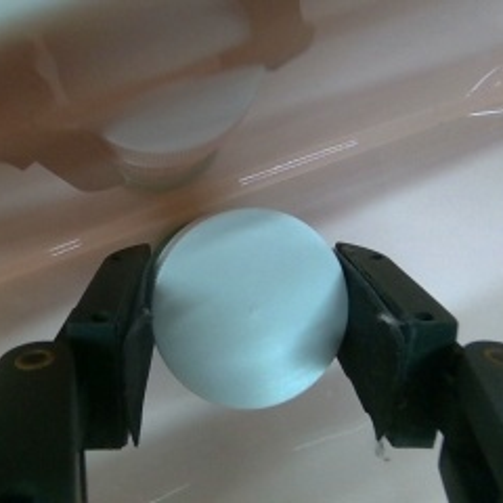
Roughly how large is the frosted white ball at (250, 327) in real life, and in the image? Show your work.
Real span ≈ 3.9 cm
Endpoints: (250, 210), (250, 407)
Span in the image = 407 − 210 = 197 px
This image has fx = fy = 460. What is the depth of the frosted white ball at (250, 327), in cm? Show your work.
Depth = focal length × real span ÷ span in the image = 460 × 3.9 ÷ 197 = 9.1 cm
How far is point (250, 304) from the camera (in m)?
0.088
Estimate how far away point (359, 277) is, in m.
0.088
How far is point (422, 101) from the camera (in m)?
0.146
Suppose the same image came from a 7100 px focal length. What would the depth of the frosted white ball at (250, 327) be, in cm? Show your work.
Depth = focal length × real span ÷ span in the image = 7100 × 3.9 ÷ 197 = 140.6 cm
